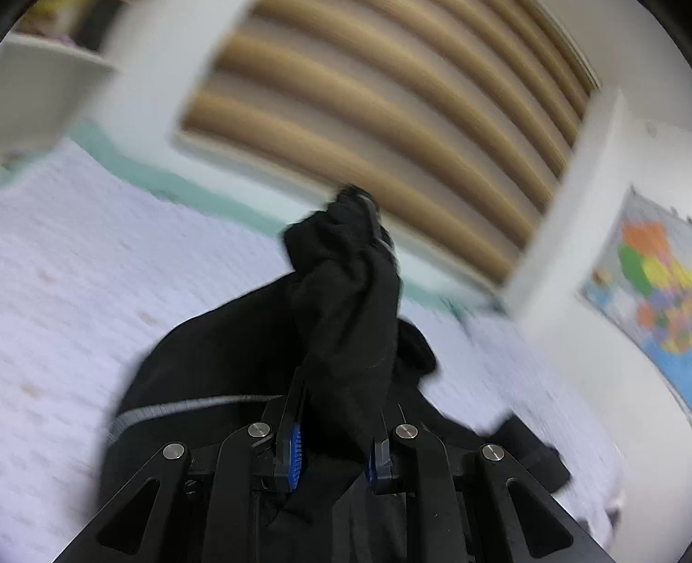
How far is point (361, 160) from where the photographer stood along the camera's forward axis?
2.717 ft

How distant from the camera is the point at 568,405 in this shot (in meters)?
0.679

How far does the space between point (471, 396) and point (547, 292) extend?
0.726 meters

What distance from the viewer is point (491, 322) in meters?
1.020

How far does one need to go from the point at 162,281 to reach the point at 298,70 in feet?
2.251

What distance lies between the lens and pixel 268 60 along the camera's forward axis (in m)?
0.622

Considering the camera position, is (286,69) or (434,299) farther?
(434,299)

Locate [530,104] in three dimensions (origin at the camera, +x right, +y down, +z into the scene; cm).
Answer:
(75.5, -73.3, 80.7)

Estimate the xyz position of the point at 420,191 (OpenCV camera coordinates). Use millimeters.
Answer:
(253, -309, 912)

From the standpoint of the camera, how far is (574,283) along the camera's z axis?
1014 mm

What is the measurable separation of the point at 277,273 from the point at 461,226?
0.717 metres

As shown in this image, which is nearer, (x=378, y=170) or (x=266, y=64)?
(x=266, y=64)

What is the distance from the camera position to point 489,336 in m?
0.979

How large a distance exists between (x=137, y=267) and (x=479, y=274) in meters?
1.193

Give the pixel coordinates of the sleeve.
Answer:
[347,308]

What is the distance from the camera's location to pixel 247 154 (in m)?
0.747

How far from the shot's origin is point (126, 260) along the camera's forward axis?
1.358 feet

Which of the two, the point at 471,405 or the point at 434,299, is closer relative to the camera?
the point at 471,405
